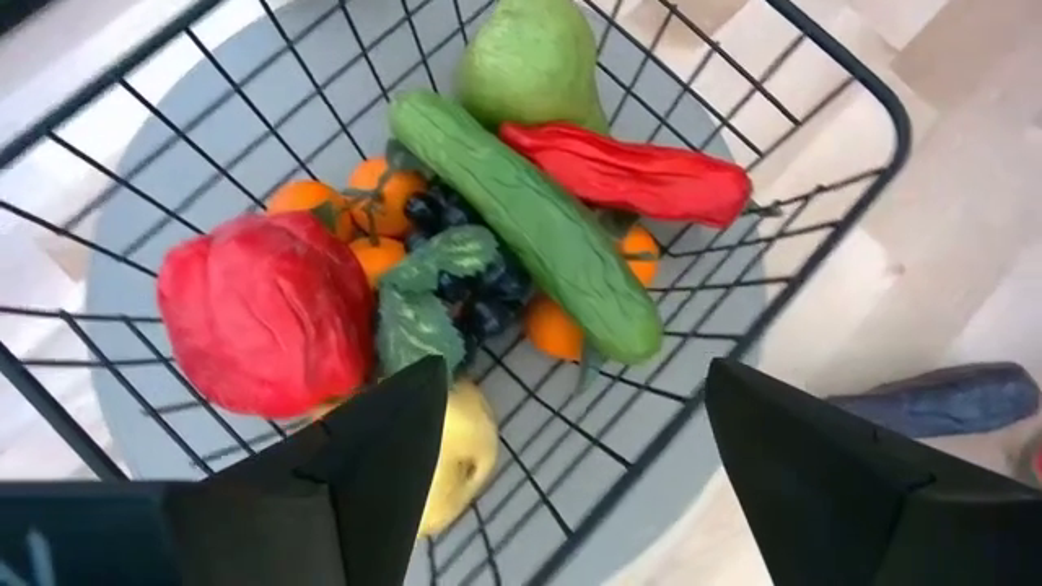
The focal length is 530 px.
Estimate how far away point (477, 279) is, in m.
0.231
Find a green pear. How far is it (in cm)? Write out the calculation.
Location: (525, 61)
Edges: (459, 66), (595, 66)
Size in pixels = 595 − 459 = 136 px
Physical size ≈ 6.7 cm
Distance from the camera = focal length × physical size / size in pixels = 530 × 6.7 / 136 = 26.1 cm
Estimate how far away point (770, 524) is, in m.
0.084
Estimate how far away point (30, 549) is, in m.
0.036
